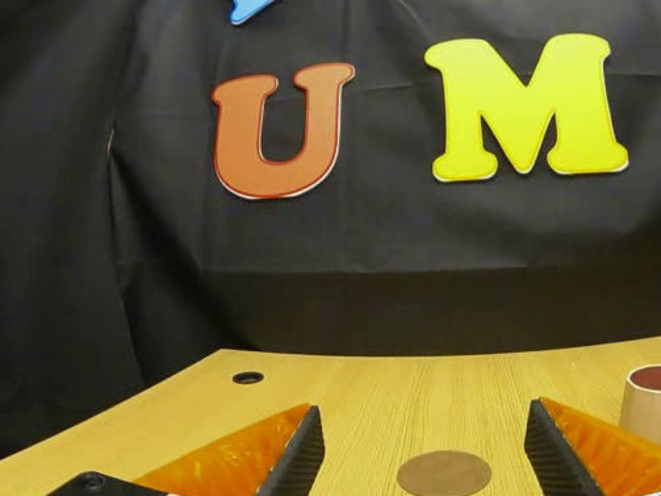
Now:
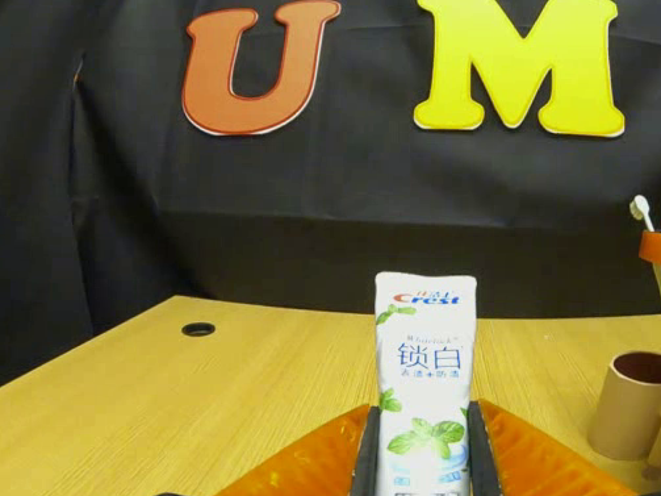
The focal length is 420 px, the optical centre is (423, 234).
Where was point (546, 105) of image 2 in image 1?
[553, 149]
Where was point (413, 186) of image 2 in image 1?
[439, 234]
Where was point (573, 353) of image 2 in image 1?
[600, 374]
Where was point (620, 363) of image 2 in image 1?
[637, 377]
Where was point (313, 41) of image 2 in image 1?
[332, 104]
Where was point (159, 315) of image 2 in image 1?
[208, 366]
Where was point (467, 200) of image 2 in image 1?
[490, 244]
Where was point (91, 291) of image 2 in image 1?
[140, 348]
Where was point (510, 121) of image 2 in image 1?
[522, 167]
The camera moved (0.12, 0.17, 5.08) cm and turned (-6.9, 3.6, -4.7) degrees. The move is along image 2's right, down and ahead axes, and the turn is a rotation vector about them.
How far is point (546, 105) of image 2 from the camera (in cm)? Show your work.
In image 1: (553, 149)
Lens distortion: too large to triangulate
Depth ≈ 62.5 cm
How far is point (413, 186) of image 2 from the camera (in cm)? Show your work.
In image 1: (439, 234)
Lens distortion: too large to triangulate
Depth ≈ 64.7 cm
